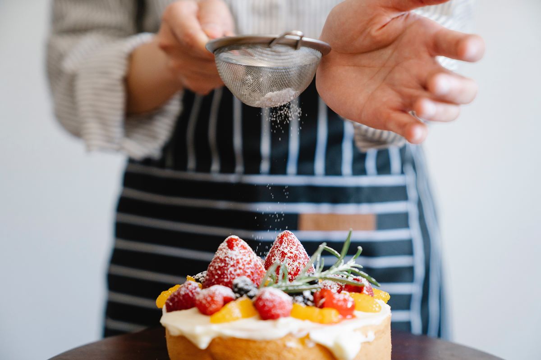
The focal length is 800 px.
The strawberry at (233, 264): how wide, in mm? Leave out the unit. 38
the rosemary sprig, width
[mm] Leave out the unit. 26
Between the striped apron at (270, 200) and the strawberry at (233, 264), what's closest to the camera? strawberry
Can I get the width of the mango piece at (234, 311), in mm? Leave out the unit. 12
